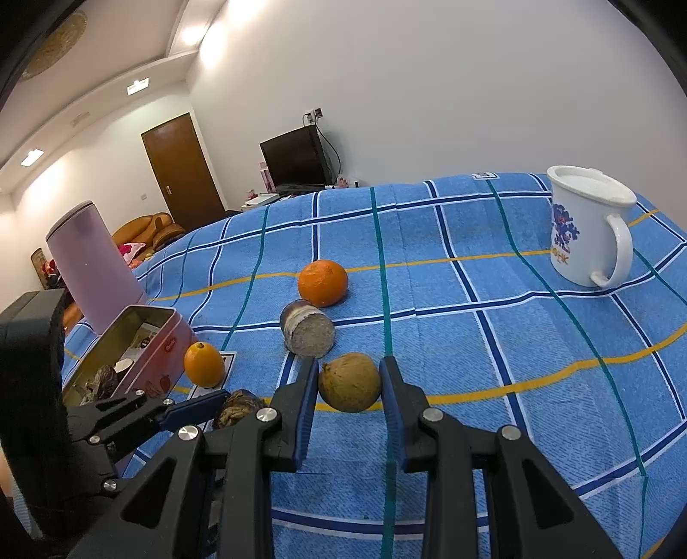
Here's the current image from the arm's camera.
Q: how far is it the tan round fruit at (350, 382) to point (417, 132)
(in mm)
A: 1380
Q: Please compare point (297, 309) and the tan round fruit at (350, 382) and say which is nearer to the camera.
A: tan round fruit at (350, 382)
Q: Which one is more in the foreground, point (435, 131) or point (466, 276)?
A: point (466, 276)
